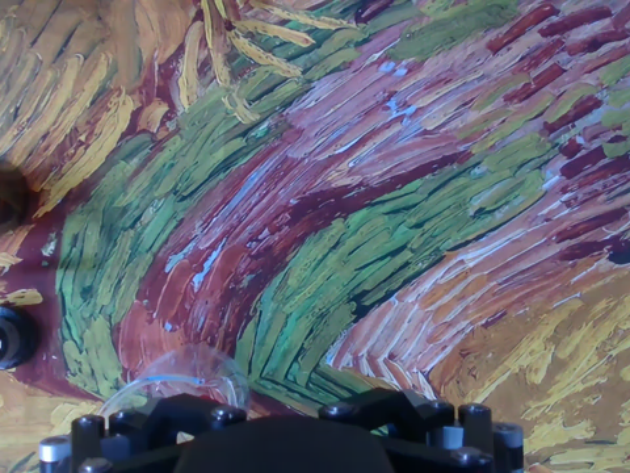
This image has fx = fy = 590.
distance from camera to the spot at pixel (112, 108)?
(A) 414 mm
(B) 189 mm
A
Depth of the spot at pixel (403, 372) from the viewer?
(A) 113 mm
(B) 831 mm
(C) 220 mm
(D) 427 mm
D
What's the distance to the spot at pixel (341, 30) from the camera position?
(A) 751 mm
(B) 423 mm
B
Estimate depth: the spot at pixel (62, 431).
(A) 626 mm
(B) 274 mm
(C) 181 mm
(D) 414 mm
D
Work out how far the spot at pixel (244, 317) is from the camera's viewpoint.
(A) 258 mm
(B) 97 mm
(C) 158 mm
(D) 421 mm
D
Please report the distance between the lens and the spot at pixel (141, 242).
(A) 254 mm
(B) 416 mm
B
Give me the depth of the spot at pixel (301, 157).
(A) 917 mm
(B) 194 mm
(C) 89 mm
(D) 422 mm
D
